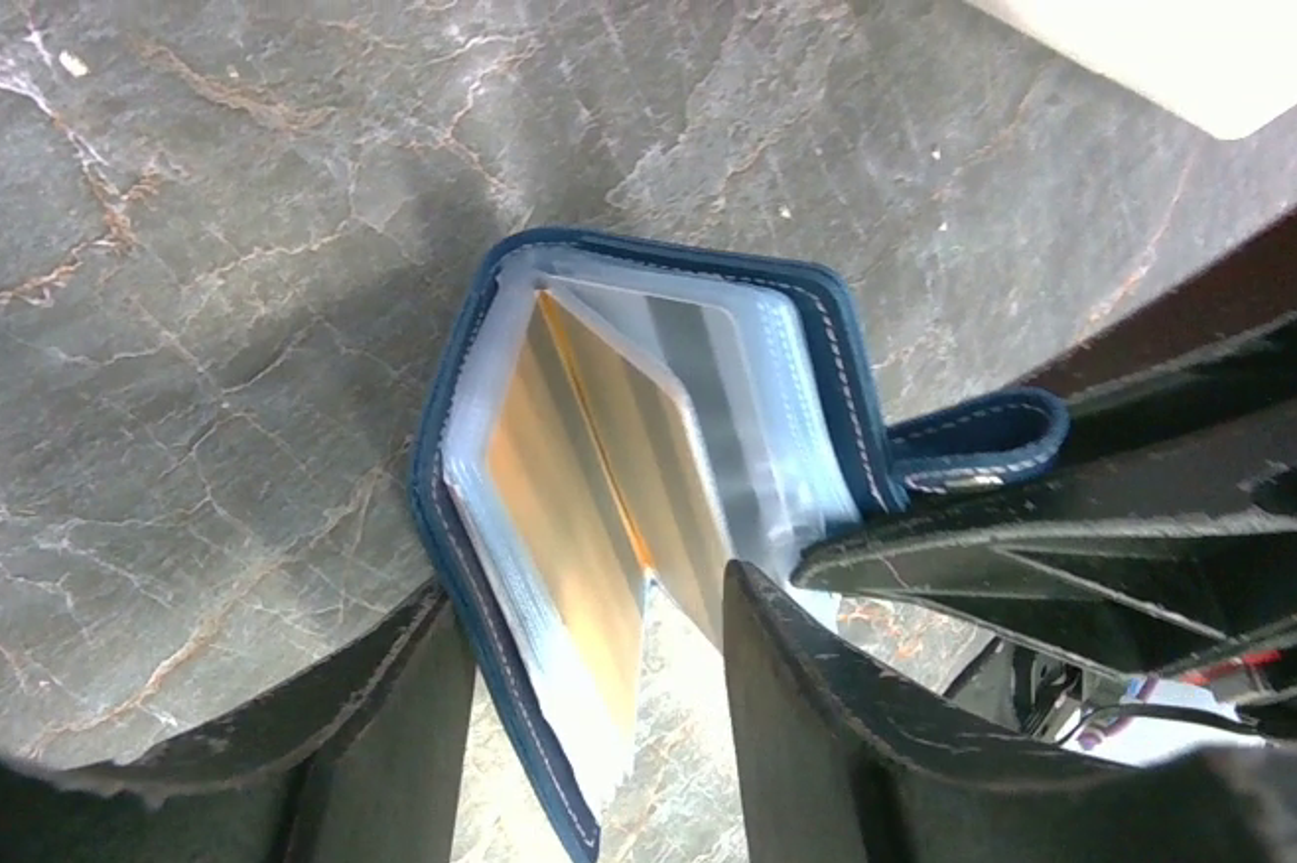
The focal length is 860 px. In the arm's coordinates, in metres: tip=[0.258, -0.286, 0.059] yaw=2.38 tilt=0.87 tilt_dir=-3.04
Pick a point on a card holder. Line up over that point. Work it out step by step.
Card holder: at (655, 442)
Going straight down, the gripper lands at: (571, 568)
Offset right in the image ~ 0.018 m
Offset up in the image ~ 0.022 m
Image right, in the arm's axes = (cos(yaw), sin(yaw)) = (cos(2.38), sin(2.38)) = (-0.724, 0.690)
Image up, in the arm's axes = (-sin(yaw), cos(yaw)) = (-0.690, -0.724)
Move = offset right * image right + offset up * image up = 0.018 * (-0.724, 0.690) + 0.022 * (-0.690, -0.724) = (-0.028, -0.004) m
Goal = tip + move = (0.258, -0.286) + (-0.028, -0.004) = (0.230, -0.290) m
Length of the move = sqrt((-0.028)**2 + (-0.004)**2) = 0.028 m
Lined up already (within 0.02 m)? 0.028 >= 0.02, so no
